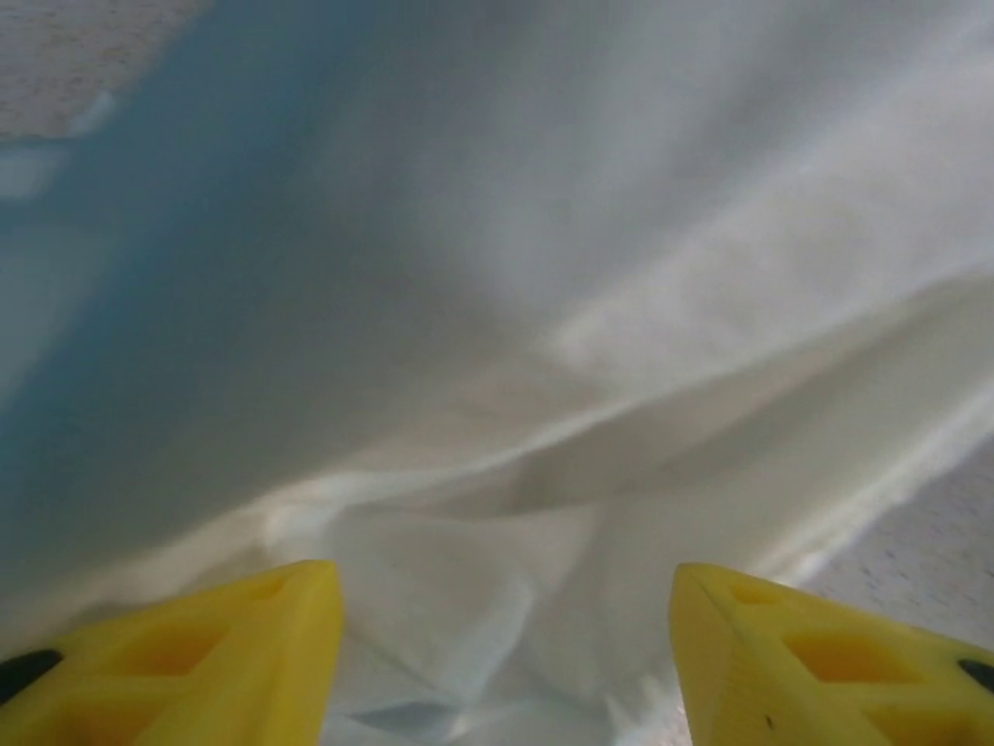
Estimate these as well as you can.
(1) Current distance from fingertips to the white cloth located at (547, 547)? Reply in plain English.
Solution: approx 13.1 cm
